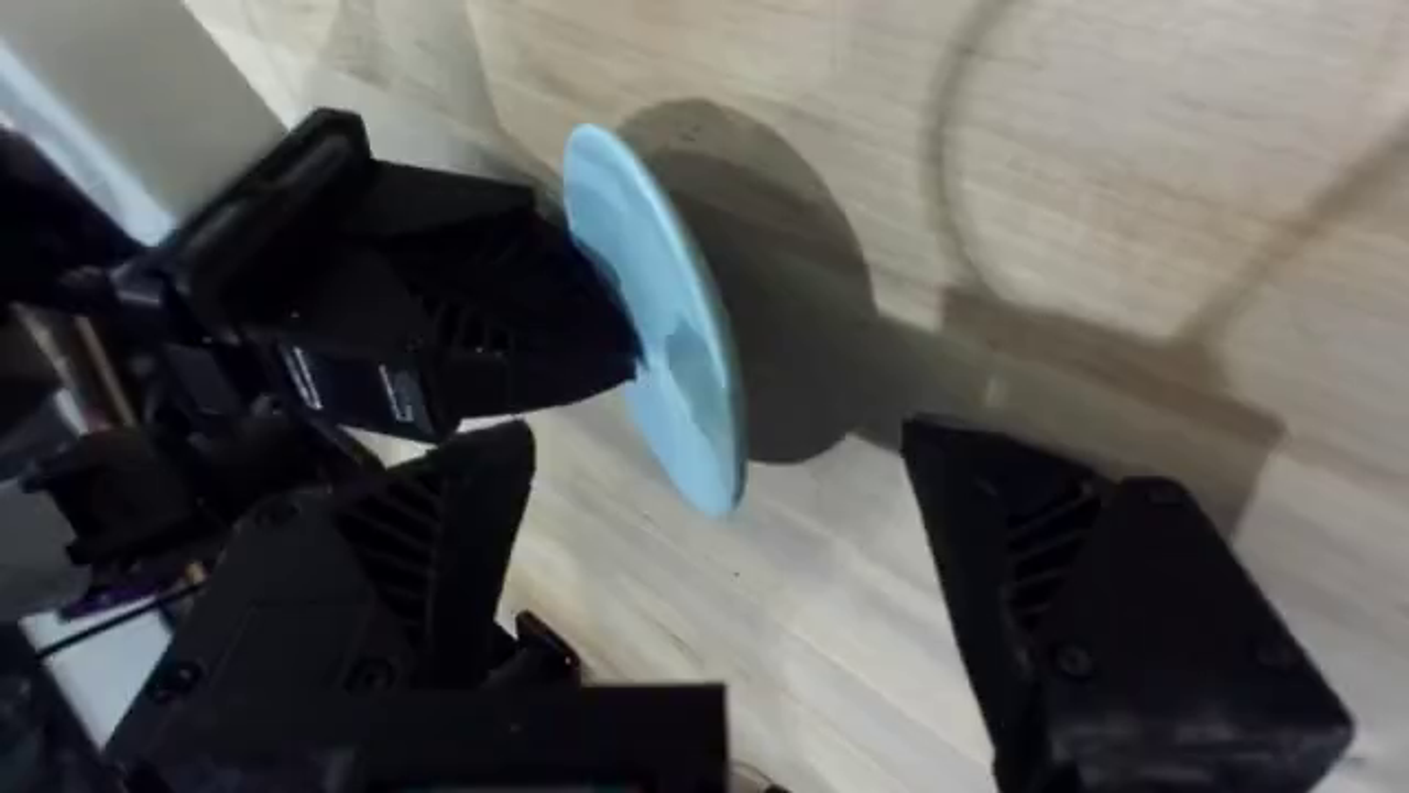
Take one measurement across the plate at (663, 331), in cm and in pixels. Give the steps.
Actual size ≈ 10.3 cm
Edge pixels: (600, 128), (726, 511)
Size in the image = sqrt((726 - 600)^2 + (511 - 128)^2) = 403 px
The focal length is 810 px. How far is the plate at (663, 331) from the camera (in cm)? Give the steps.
Distance = focal length * actual size / size in the image = 810 * 10.3 / 403 = 20.7 cm
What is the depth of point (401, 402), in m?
0.224
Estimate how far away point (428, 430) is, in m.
0.228
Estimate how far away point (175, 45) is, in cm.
22.7
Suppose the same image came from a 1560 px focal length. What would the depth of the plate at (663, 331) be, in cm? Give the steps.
Distance = focal length * actual size / size in the image = 1560 * 10.3 / 403 = 39.9 cm
